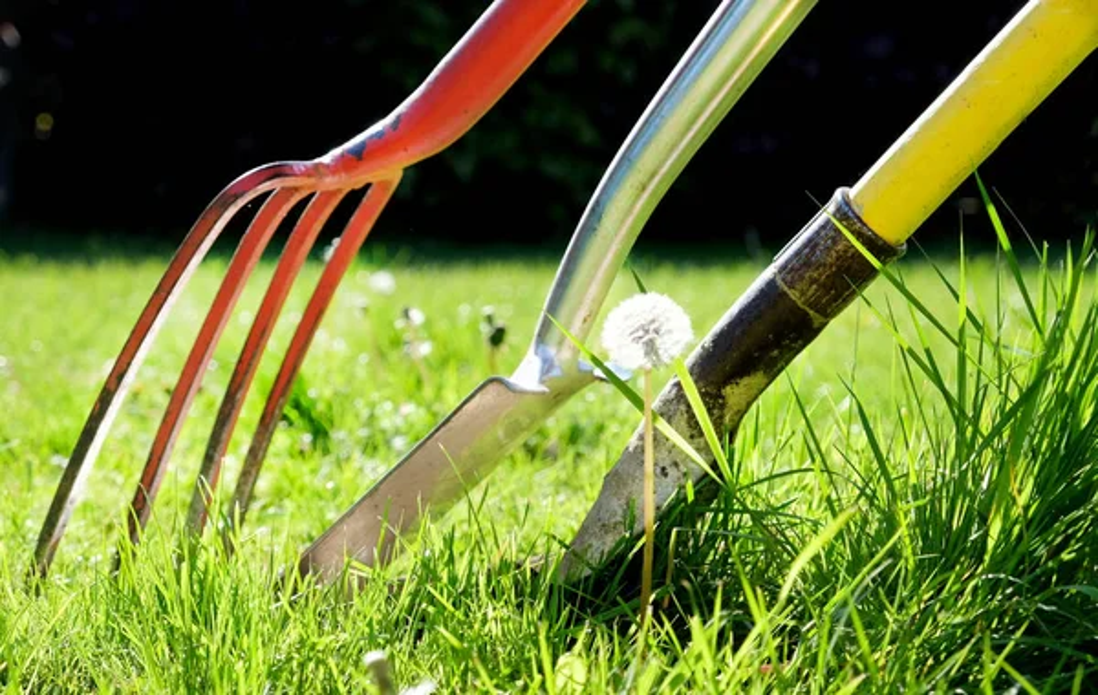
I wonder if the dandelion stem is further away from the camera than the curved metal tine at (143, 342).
No
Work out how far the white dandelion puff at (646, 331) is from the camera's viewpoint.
0.855 meters
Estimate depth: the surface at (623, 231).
0.938 meters
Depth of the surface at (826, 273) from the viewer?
0.903 meters
